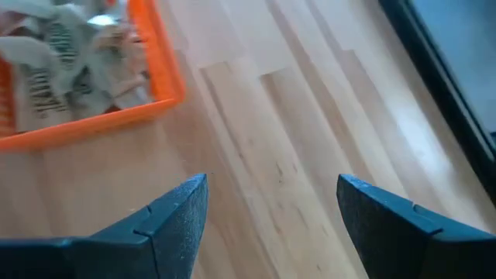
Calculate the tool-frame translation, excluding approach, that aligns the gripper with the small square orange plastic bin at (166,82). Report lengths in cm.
6.4 to the left / 3.4 up
